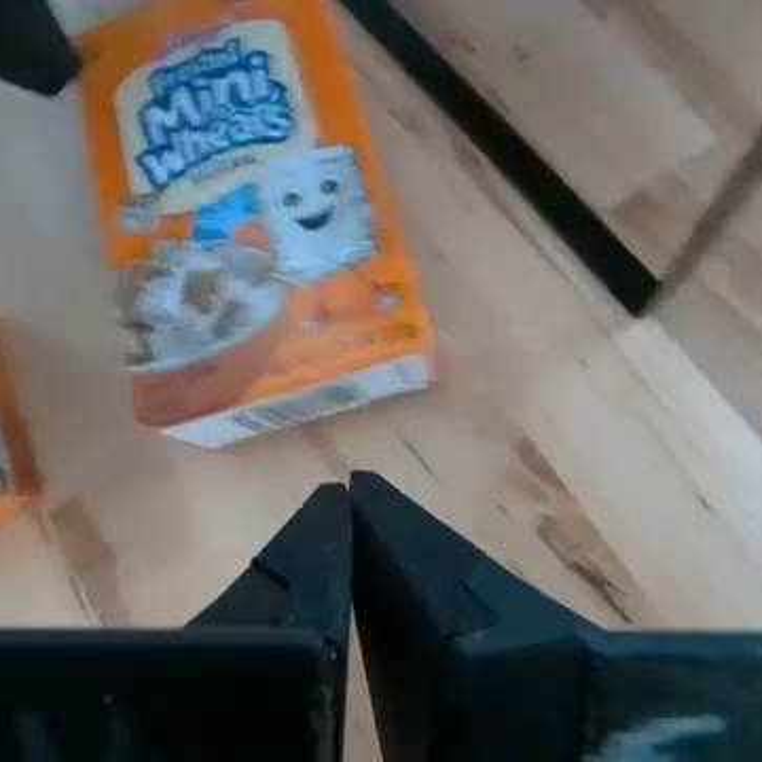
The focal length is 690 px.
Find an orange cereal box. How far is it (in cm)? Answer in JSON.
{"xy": [271, 307], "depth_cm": 15.8}
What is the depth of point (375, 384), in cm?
16.8
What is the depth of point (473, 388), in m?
0.185
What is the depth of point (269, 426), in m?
0.185
